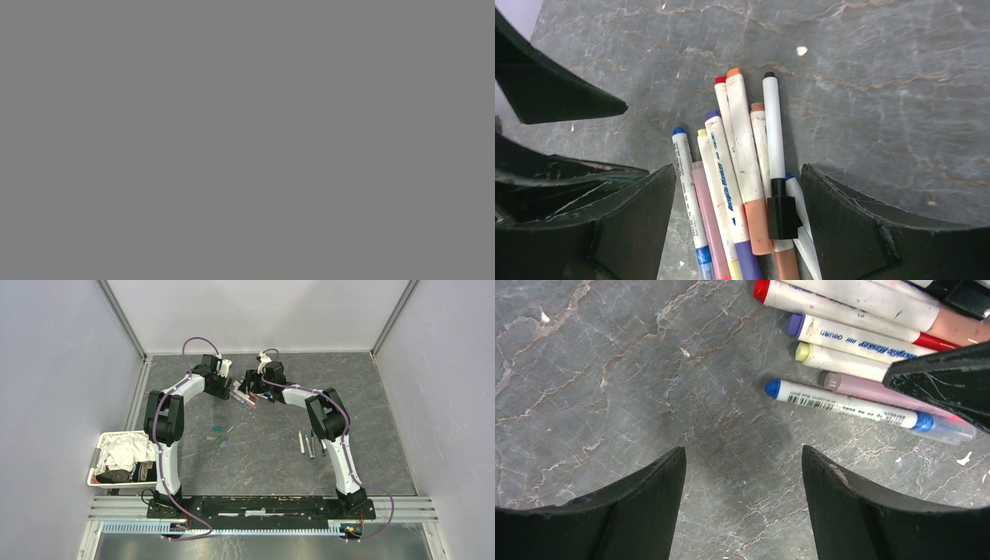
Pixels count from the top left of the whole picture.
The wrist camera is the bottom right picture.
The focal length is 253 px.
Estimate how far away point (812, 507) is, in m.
0.125
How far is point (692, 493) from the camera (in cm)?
17.4
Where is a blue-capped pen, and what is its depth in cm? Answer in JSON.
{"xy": [845, 403], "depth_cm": 14.6}
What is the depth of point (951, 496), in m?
0.180
